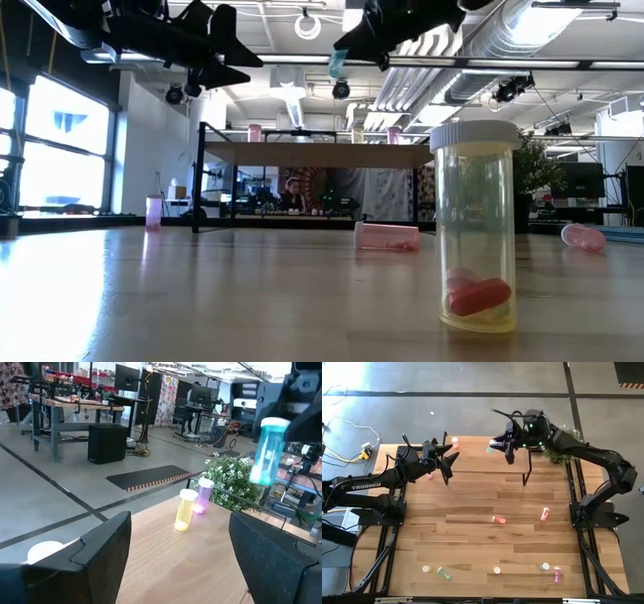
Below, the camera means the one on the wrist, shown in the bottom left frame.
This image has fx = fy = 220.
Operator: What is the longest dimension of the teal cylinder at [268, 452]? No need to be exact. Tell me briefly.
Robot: Approximately 6 cm.
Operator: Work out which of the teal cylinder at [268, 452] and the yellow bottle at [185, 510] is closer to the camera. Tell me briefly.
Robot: Looks like the teal cylinder.
